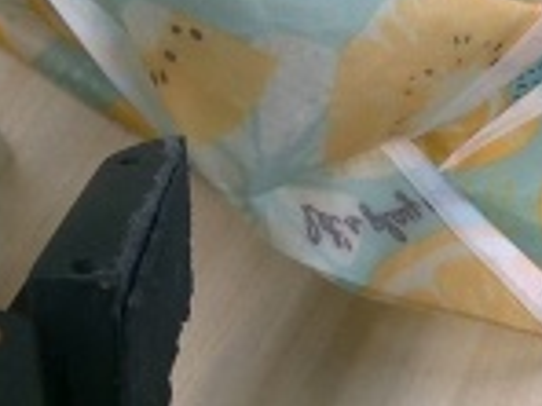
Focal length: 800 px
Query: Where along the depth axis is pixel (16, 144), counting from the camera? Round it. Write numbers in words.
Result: Sixteen centimetres
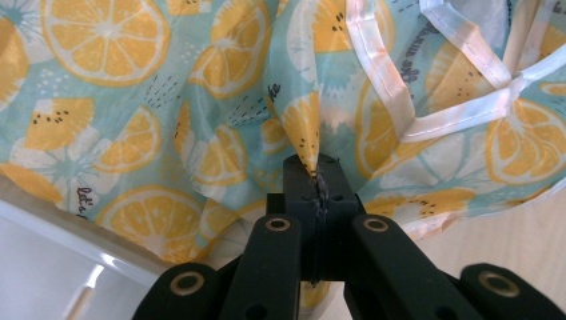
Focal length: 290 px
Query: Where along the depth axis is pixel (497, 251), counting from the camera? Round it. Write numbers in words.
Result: Fifteen centimetres
